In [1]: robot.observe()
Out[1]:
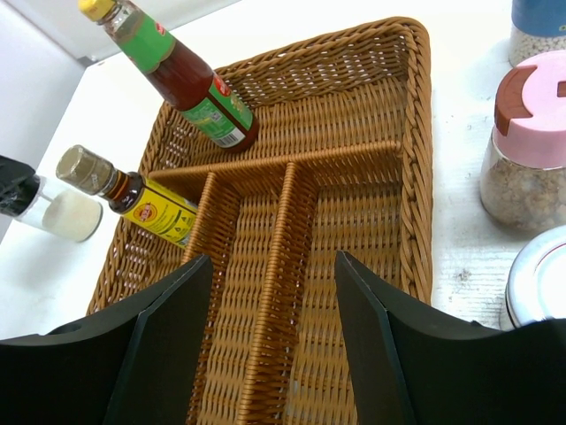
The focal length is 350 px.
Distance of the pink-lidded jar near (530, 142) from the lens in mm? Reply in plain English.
It's about 160 millimeters away.
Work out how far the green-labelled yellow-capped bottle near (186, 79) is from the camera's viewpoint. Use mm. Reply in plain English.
The depth is 302 millimeters.
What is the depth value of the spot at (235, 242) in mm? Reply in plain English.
Depth: 339 millimeters.
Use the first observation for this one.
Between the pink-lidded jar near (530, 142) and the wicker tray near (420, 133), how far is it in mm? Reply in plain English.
Approximately 79 millimeters.
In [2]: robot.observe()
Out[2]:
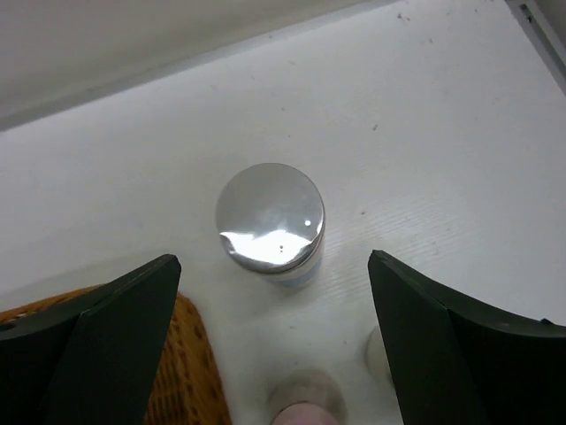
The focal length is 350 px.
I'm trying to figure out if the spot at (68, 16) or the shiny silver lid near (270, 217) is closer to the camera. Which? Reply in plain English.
Should be the shiny silver lid near (270, 217).
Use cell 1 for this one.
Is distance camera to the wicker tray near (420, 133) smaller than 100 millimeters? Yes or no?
no
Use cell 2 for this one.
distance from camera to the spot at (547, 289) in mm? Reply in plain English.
Maybe 297 millimeters.
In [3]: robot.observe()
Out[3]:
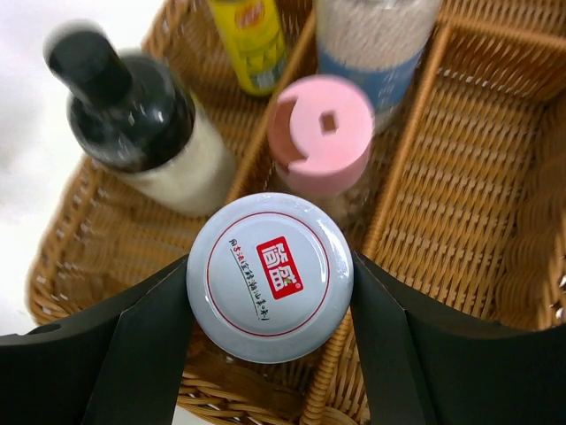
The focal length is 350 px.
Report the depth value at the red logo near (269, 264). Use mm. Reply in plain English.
Approximately 124 millimeters.
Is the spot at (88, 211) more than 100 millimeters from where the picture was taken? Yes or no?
yes
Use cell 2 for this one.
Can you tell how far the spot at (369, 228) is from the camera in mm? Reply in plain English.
Its depth is about 323 millimeters.
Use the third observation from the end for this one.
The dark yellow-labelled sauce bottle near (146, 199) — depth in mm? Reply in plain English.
278 millimeters, roughly.
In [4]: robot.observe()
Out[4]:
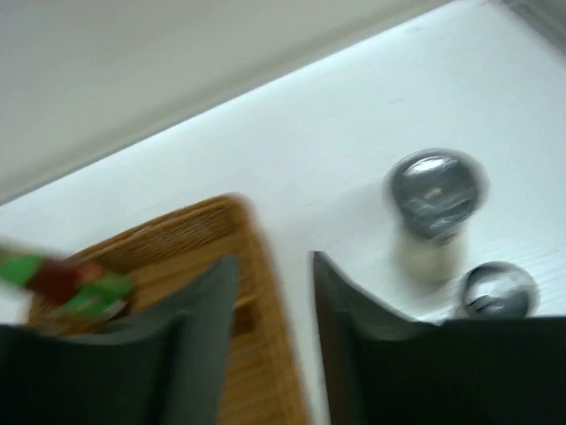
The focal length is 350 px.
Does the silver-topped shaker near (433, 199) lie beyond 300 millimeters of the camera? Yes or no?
no
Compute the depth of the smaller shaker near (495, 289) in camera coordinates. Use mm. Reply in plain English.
Depth: 222 millimeters.
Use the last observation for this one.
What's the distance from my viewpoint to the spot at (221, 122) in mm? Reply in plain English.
About 537 millimeters.
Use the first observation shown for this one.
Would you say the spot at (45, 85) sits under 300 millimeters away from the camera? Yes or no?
no
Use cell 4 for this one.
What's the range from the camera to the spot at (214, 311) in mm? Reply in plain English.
About 101 millimeters.
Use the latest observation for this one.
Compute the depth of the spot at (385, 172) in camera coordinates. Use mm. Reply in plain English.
It's roughly 406 millimeters from the lens.
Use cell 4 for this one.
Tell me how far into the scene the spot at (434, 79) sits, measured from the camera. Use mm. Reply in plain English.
Maybe 449 millimeters.
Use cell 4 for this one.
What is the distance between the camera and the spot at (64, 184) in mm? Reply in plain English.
585 millimeters or so.
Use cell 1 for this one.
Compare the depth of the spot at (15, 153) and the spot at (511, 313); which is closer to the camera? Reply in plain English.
The spot at (511, 313) is closer to the camera.
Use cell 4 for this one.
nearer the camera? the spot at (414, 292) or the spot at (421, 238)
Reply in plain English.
The spot at (421, 238) is nearer.
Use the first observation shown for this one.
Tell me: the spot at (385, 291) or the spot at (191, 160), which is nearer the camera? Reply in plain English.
the spot at (385, 291)
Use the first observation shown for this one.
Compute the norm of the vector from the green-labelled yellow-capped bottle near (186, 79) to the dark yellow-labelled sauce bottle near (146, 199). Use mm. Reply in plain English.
~111 millimeters
